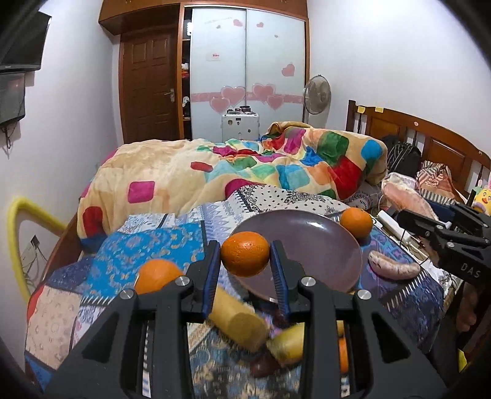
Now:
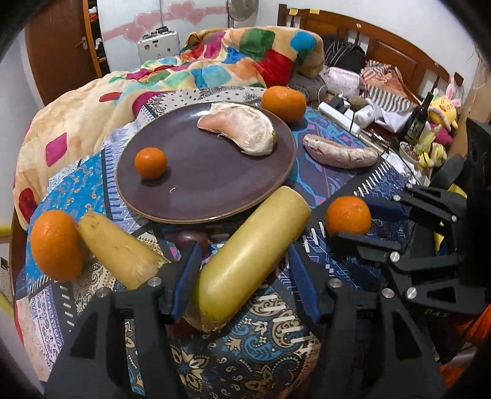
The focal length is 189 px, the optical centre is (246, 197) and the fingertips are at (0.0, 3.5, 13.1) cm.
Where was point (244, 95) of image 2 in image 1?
[325, 208]
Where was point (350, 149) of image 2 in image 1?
[399, 265]
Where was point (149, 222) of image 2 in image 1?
[251, 296]
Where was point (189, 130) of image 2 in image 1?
[285, 233]
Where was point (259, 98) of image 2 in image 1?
[337, 213]
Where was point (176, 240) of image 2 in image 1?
[274, 314]
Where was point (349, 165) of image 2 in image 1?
[397, 277]
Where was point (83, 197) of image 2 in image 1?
[182, 255]
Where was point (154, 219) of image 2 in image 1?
[257, 295]
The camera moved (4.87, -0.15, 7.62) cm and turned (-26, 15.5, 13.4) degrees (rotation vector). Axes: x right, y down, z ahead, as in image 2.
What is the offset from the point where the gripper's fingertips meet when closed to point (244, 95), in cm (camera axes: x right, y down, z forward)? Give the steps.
In image 1: (325, 208)
Lens distortion: too large to triangulate
Estimated depth ~ 28.6 cm
Right of the camera ~ -0.4 cm
Down from the camera ~ -17.2 cm
Offset = (right, down, depth) - fingertips = (-0.4, -17.2, 28.6) - (0.0, 3.5, 13.1) = (-0.4, -20.7, 15.5) cm
If I closed now, would that point be between the fingertips? no
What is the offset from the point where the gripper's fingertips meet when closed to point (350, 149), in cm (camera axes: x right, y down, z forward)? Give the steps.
In image 1: (399, 265)
Lens distortion: too large to triangulate
Estimated depth ~ 17.9 cm
Right of the camera ~ 11.4 cm
Down from the camera ~ -5.2 cm
Offset = (right, down, depth) - fingertips = (11.4, -5.2, 17.9) - (0.0, 3.5, 13.1) = (11.4, -8.7, 4.8) cm
If I closed now, would that point be between the fingertips? no
